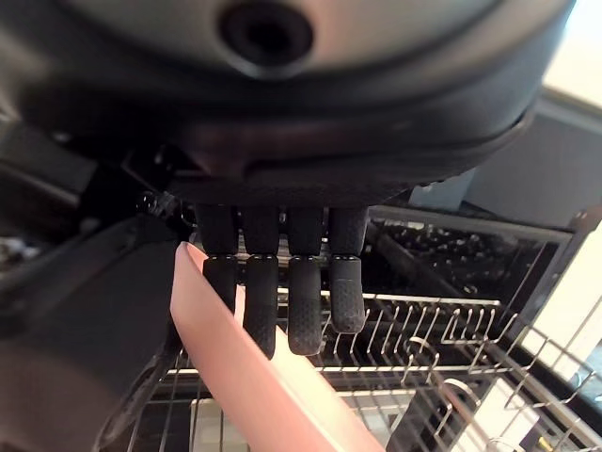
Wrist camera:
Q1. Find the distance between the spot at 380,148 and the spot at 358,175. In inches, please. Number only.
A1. 0.4

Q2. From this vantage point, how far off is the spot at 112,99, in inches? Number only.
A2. 1.8

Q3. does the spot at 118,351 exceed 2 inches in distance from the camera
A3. Yep

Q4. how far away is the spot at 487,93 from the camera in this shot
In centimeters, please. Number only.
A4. 4.8

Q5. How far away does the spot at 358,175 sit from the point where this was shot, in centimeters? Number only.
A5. 6.5

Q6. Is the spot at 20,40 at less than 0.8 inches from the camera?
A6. Nope

